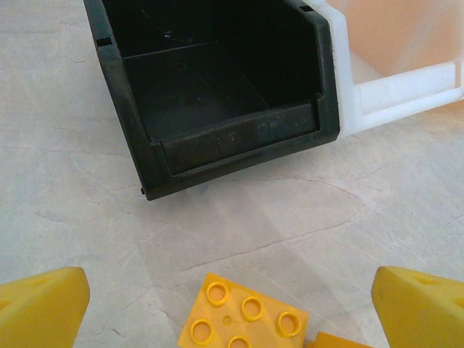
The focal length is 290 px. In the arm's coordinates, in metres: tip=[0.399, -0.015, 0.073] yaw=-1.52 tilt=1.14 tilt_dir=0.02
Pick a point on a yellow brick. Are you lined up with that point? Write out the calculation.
Yellow brick: at (243, 319)
Where the gripper would land if it went straight down: (224, 310)
Offset right in the picture ≈ 0.008 m
Offset up in the picture ≈ -0.003 m
Picture right, in the arm's axes = (cos(yaw), sin(yaw)) = (cos(-1.52), sin(-1.52)) = (0.051, -0.999)
Picture up, in the arm's axes = (-sin(yaw), cos(yaw)) = (0.999, 0.051)
Move = offset right × picture right + offset up × picture up = 0.008 × (0.051, -0.999) + (-0.003) × (0.999, 0.051) = (-0.003, -0.008) m
New position = tip + move = (0.399, -0.015) + (-0.003, -0.008) = (0.396, -0.023) m
Distance to move = √((-0.003)² + (-0.008)²) = 0.009 m
Lined up (within 0.02 m)? 0.009 < 0.02, so yes
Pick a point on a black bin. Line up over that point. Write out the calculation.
Black bin: at (239, 138)
Where the gripper would land if it went straight down: (224, 310)
Offset right in the picture ≈ 0.006 m
Offset up in the picture ≈ 0.078 m
Picture right, in the arm's axes = (cos(yaw), sin(yaw)) = (cos(-1.52), sin(-1.52)) = (0.051, -0.999)
Picture up, in the arm's axes = (-sin(yaw), cos(yaw)) = (0.999, 0.051)
Move = offset right × picture right + offset up × picture up = 0.006 × (0.051, -0.999) + 0.078 × (0.999, 0.051) = (0.078, -0.002) m
New position = tip + move = (0.399, -0.015) + (0.078, -0.002) = (0.477, -0.017) m
Distance to move = √(0.078² + (-0.002)²) = 0.078 m
Already lined up (within 0.02 m)? 0.078 ≥ 0.02, so no
